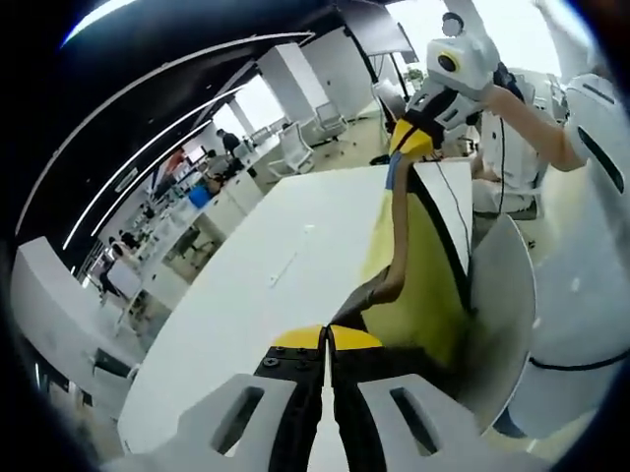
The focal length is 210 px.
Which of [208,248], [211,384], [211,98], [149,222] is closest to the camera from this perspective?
[211,384]

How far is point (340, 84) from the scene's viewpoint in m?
4.117

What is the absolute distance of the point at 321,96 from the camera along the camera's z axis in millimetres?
3858

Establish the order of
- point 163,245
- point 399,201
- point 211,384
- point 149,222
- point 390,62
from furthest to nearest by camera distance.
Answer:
point 149,222 → point 390,62 → point 163,245 → point 211,384 → point 399,201

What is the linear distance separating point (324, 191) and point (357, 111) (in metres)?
4.695

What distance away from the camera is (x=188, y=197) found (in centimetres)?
209.5

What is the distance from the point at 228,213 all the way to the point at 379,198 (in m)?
2.125

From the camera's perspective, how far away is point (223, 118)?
607.7 cm

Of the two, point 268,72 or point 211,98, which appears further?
point 211,98

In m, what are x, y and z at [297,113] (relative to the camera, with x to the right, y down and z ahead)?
(-0.617, -2.677, 3.985)

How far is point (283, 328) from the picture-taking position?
1.786 ft

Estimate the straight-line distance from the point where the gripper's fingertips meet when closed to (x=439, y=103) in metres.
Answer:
0.254

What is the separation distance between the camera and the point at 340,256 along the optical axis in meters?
0.655

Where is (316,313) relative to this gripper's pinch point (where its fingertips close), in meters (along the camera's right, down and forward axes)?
(-0.023, 0.161, 0.417)

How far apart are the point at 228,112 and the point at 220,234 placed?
19.950ft

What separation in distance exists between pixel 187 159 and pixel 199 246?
261.6 centimetres

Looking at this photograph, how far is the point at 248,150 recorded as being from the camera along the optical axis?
135.49 inches

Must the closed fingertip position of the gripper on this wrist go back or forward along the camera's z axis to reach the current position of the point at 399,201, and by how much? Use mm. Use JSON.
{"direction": "forward", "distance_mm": 56}

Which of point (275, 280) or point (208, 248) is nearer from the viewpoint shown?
point (275, 280)

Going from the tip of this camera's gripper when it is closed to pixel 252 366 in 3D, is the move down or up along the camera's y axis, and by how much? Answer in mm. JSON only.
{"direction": "down", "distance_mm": 325}

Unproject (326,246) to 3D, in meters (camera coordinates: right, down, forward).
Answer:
(0.002, 0.037, 0.717)

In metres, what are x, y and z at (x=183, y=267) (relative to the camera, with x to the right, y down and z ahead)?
(-2.376, 0.541, 2.863)

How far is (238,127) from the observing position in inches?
255.66

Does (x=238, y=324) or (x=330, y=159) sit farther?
(x=330, y=159)

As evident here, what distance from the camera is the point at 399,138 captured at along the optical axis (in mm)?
205

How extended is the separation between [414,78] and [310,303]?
3.301 m

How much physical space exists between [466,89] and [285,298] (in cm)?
66.1
